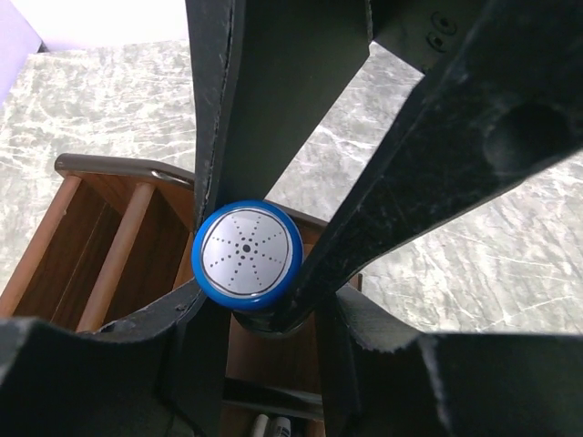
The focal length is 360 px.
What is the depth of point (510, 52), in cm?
3.3
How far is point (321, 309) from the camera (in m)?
0.10
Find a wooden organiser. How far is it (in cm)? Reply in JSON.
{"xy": [84, 287], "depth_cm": 15.4}
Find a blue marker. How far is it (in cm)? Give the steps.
Pixel: (248, 249)
Opposite edges: (216, 302), (275, 207)
Span in the image = √((275 − 216)² + (302 − 207)²) = 112 px
Real span ≈ 2.6 cm
Distance = focal length × real span / span in the image = 360 × 2.6 / 112 = 8.4 cm
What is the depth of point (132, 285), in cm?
14.0
